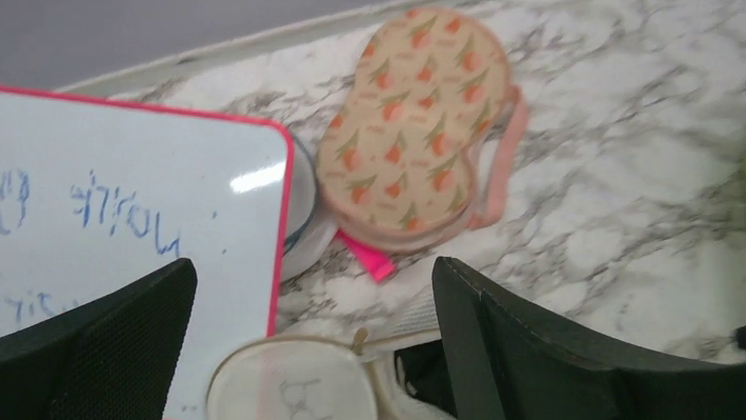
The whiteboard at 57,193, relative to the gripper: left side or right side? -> left
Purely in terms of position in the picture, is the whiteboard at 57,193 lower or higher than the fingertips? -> higher
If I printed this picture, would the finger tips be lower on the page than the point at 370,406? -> no
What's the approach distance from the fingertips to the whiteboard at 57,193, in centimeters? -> 20 centimeters
